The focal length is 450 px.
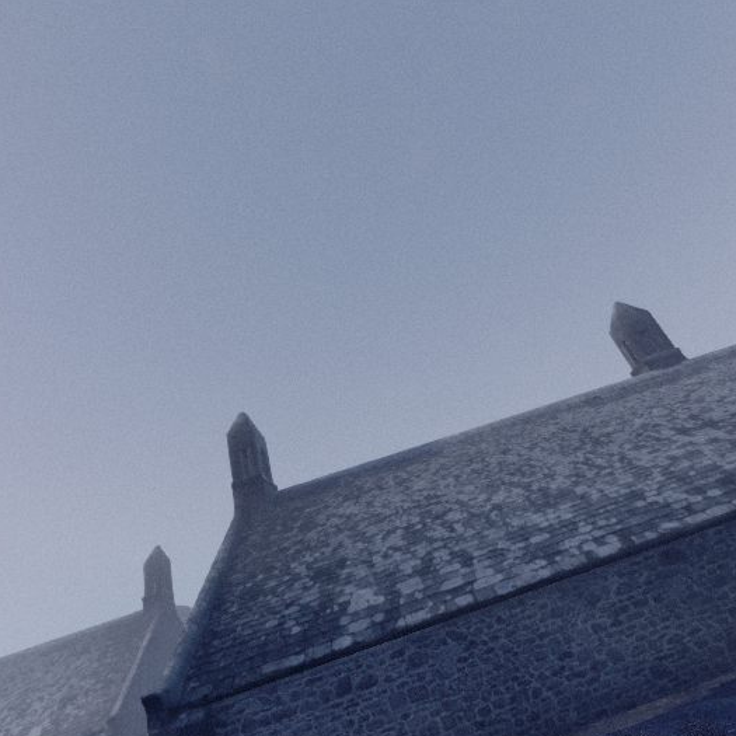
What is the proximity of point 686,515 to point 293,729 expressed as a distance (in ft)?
35.0

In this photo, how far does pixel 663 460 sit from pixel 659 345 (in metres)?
9.18

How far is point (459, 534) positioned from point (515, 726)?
4563 millimetres

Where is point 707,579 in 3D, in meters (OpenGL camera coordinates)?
(8.02, -5.03, -10.13)

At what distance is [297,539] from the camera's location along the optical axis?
600 inches

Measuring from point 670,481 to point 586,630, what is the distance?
16.7 feet

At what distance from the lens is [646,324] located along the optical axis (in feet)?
68.1

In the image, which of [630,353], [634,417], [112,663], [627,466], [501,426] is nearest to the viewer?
[627,466]

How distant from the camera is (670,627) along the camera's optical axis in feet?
32.1

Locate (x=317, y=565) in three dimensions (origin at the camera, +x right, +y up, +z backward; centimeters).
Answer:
(-150, -602, -1356)

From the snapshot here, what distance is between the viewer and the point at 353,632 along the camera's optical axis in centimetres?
1069

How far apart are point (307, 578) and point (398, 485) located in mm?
4848

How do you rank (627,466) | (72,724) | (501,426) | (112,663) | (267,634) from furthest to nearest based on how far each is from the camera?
(112,663)
(72,724)
(501,426)
(627,466)
(267,634)

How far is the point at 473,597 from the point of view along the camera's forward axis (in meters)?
10.5

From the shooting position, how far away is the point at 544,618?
10.2 meters

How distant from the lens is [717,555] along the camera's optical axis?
10325mm

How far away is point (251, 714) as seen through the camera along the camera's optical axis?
10.1 metres

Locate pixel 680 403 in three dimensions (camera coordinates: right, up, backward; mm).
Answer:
(11928, -1388, -16494)

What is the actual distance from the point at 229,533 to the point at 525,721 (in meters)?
11.3

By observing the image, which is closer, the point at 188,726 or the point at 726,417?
the point at 188,726

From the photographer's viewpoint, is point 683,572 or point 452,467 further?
point 452,467

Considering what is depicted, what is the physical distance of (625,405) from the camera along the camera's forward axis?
57.7 feet
